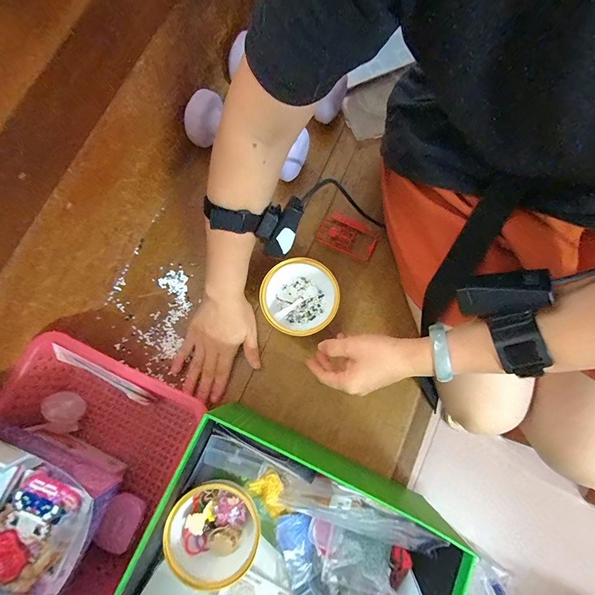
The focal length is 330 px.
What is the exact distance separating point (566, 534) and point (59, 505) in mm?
995

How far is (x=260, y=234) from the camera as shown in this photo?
14.33 inches

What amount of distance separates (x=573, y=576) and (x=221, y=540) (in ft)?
2.737

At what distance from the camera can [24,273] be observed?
0.359 meters

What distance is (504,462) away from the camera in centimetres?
82.9

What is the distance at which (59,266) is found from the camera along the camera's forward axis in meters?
0.393

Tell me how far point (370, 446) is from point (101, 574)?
34.6 centimetres

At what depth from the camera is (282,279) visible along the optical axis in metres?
0.463

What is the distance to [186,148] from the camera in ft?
1.662

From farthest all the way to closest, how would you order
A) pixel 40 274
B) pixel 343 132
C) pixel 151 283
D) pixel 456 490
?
pixel 456 490 → pixel 343 132 → pixel 151 283 → pixel 40 274

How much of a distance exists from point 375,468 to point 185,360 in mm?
290

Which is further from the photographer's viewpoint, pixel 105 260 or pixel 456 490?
pixel 456 490

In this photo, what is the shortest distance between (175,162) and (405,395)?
0.477 meters

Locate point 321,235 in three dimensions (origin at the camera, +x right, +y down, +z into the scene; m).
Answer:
(0.036, -0.093, 0.490)

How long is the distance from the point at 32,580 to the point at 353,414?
38.1 cm

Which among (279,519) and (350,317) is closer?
(279,519)

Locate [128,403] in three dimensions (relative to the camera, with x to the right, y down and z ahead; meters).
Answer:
(-0.230, 0.145, 0.446)

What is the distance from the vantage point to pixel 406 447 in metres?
0.438

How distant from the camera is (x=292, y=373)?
0.454 meters

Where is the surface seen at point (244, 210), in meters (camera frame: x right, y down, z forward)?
(-0.056, -0.092, 0.346)

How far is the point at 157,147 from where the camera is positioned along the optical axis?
457 millimetres

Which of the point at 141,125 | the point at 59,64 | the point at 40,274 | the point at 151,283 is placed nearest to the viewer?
the point at 59,64

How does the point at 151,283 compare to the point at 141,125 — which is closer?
the point at 141,125
